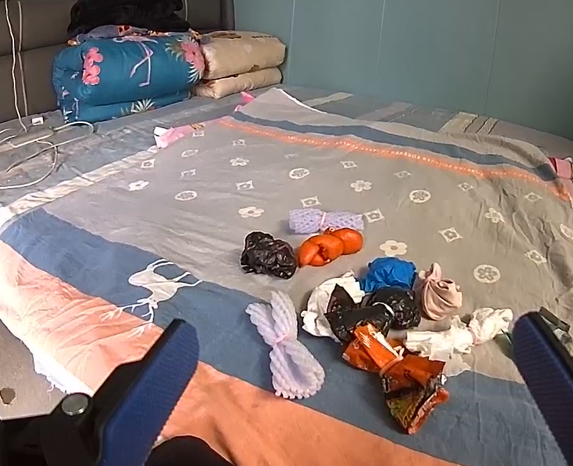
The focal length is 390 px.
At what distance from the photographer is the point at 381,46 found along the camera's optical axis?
188.4cm

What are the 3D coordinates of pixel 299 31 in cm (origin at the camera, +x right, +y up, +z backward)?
(4.1, 122.1, -217.1)

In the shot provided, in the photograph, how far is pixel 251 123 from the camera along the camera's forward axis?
1217 mm

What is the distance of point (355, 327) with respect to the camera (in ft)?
1.334

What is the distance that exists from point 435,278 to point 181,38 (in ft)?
5.440

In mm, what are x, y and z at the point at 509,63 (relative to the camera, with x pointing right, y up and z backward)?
(1022, 800, -1495)

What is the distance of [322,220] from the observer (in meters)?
0.680

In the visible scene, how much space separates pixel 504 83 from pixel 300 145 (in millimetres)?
1200

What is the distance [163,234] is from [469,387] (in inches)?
21.31

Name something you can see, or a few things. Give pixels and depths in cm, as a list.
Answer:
- bed cover (419, 454): 30.3 cm

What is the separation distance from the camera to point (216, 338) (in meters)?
0.459

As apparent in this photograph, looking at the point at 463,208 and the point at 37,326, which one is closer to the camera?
the point at 37,326

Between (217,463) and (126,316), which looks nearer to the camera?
(217,463)

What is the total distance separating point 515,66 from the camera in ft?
4.863

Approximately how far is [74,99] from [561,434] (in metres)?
1.837

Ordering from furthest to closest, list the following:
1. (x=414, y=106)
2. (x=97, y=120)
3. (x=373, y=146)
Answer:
(x=414, y=106)
(x=97, y=120)
(x=373, y=146)

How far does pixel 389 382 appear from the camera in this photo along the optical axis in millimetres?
370

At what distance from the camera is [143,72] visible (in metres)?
1.475
